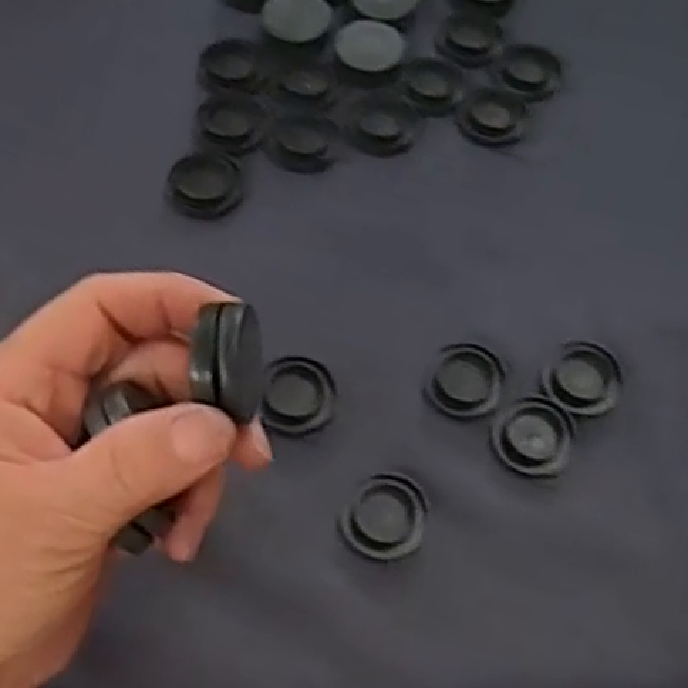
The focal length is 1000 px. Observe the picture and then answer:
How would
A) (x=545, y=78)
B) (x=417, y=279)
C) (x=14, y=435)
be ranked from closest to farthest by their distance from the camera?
(x=14, y=435), (x=417, y=279), (x=545, y=78)

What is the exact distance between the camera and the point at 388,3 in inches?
19.63

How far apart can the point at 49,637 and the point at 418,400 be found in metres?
0.179

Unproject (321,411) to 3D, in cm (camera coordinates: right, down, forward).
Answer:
(-0.9, 2.7, 39.8)

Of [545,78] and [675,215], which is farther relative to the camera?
[545,78]

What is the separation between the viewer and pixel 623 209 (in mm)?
445

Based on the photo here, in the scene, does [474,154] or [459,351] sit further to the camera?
[474,154]

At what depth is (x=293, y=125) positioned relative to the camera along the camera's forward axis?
0.470 metres

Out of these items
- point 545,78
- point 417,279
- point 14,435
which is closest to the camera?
point 14,435

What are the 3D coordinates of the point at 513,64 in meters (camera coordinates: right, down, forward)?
(0.084, -0.139, 0.490)

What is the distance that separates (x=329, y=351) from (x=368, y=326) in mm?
21

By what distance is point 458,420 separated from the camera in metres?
0.398

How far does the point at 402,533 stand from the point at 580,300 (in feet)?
0.428

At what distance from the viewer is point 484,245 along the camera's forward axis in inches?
17.42

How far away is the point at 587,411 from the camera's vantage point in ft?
1.294

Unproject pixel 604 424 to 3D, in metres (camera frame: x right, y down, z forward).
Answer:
(0.105, 0.032, 0.392)

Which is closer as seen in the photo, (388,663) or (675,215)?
(388,663)

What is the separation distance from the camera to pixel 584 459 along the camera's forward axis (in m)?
0.386

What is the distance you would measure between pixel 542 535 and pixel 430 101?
21.9cm

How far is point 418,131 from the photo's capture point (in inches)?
18.49

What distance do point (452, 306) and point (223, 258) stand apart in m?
0.101

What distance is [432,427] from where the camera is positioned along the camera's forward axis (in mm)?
397

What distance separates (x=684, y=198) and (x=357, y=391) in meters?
0.177
